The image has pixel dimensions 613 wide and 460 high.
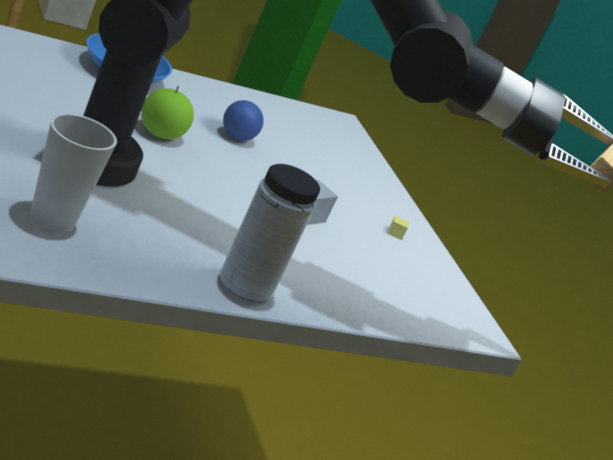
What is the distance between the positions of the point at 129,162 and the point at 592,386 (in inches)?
74.09

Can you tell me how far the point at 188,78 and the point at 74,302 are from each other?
2.139 feet

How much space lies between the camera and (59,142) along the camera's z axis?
1.181 m

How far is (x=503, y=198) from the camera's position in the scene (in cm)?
379.3

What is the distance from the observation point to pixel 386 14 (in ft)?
3.986

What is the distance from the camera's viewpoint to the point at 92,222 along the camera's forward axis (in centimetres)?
128.4

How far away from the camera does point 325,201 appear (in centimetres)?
148.9

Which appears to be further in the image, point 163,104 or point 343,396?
point 343,396

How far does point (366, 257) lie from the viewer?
1482 millimetres

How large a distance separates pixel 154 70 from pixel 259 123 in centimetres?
29.7

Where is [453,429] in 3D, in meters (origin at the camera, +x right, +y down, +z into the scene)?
(0.316, 0.430, 2.503)

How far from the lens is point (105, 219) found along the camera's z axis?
1300 mm

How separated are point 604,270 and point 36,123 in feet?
8.345

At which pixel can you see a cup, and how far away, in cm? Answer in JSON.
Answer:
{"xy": [70, 170], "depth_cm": 119.3}

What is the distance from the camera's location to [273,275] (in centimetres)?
126.2

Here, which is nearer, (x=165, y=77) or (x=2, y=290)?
(x=2, y=290)

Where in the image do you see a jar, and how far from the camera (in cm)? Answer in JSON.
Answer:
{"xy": [270, 232], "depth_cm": 123.1}

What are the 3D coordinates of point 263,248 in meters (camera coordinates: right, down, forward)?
(-0.046, 0.019, 1.240)

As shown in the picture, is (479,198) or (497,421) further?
(479,198)
